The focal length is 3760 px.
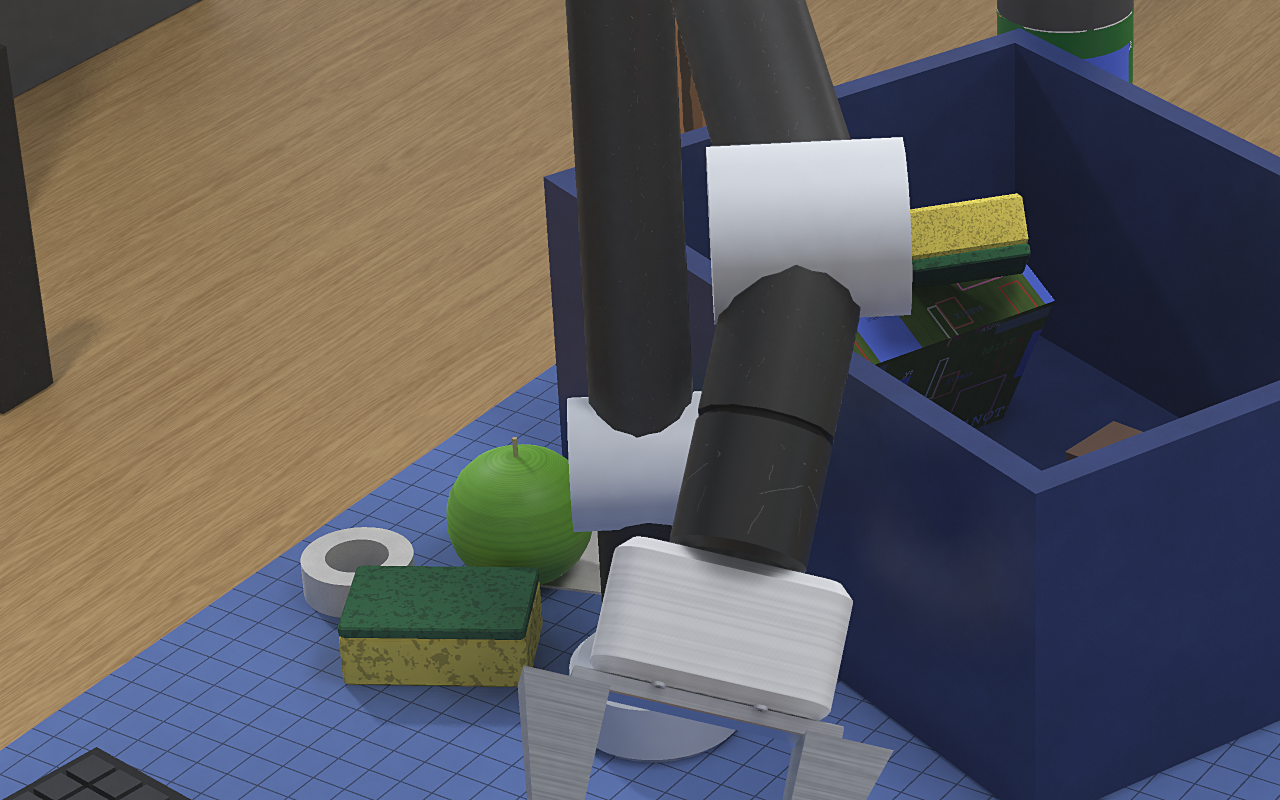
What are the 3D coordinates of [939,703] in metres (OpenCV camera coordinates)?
(0.136, 0.138, 1.704)

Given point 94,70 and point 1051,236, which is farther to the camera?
point 94,70

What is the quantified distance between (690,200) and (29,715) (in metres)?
1.361

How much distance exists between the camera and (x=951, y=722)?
169.9 centimetres

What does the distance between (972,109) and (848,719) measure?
1.329 feet

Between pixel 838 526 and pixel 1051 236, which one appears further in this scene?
pixel 1051 236

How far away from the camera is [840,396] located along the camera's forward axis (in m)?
1.249

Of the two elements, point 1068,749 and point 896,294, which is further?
point 1068,749

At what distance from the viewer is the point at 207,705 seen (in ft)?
5.862

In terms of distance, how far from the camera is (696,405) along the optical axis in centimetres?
167.2

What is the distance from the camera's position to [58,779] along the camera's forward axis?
1.707 meters

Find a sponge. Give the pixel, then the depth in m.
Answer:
(440, 625), 1.777 m

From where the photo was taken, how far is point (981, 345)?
1906mm

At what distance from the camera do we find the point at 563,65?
426.1cm

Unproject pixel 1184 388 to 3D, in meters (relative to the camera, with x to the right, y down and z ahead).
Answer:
(0.285, -0.006, 1.965)

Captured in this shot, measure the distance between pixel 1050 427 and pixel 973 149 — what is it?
6.26 inches

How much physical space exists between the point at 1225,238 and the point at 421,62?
247.2 cm

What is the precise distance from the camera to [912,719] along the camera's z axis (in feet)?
5.672
